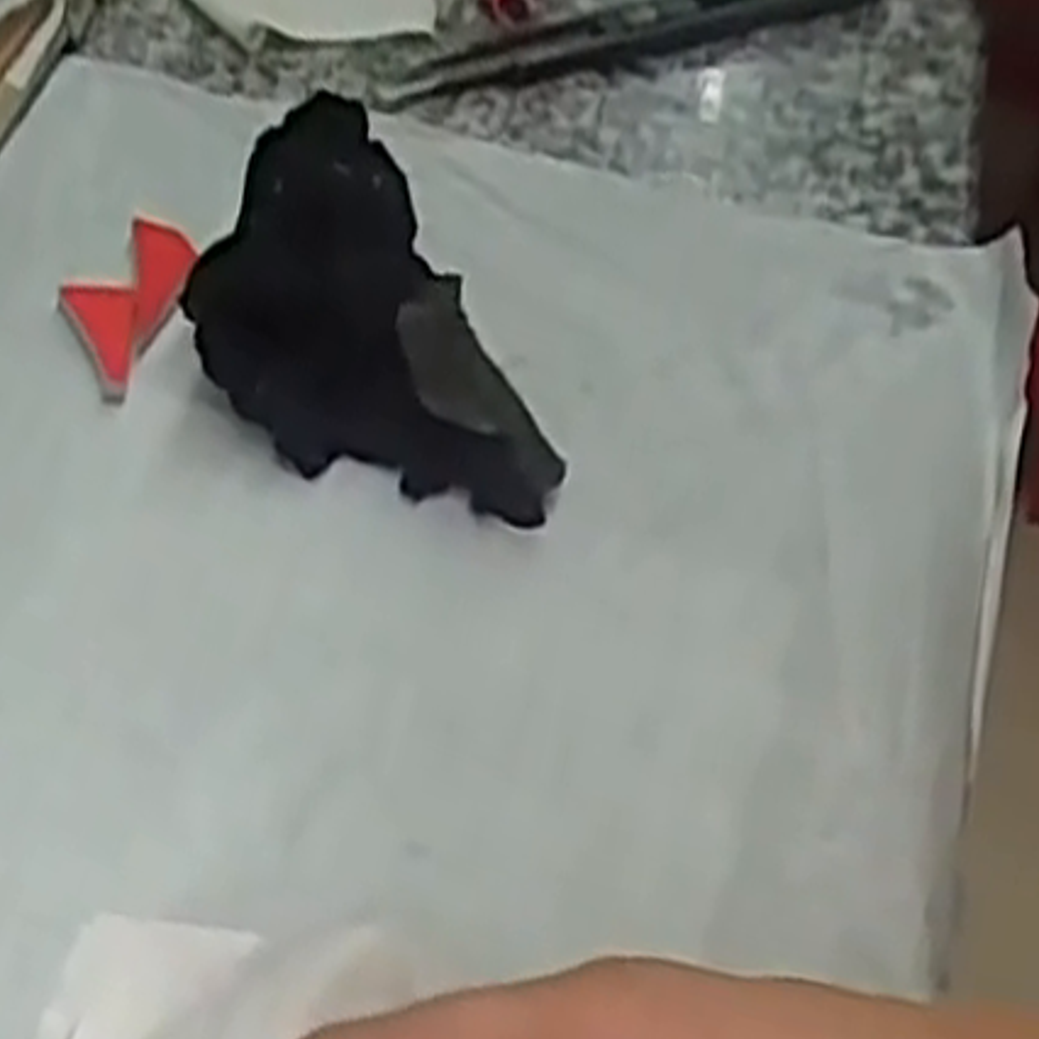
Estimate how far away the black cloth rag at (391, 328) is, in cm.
37.8
